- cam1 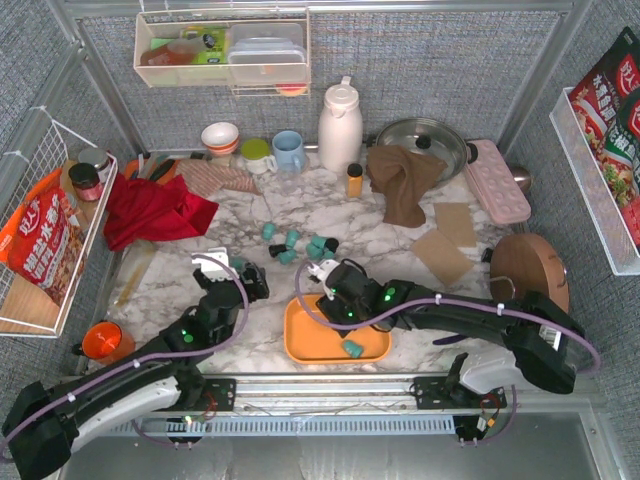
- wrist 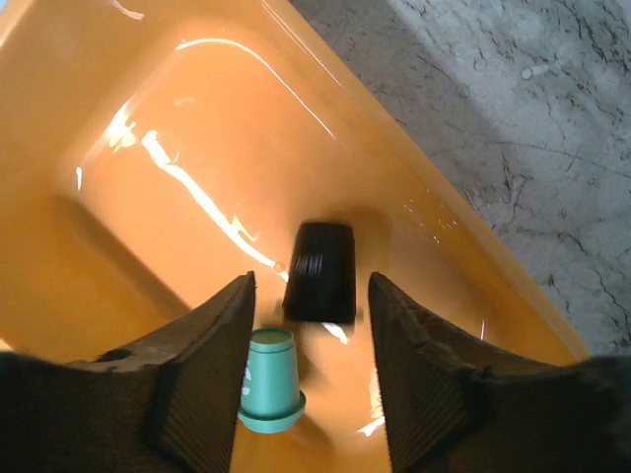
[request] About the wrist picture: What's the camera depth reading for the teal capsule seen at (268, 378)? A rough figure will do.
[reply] 7 in.
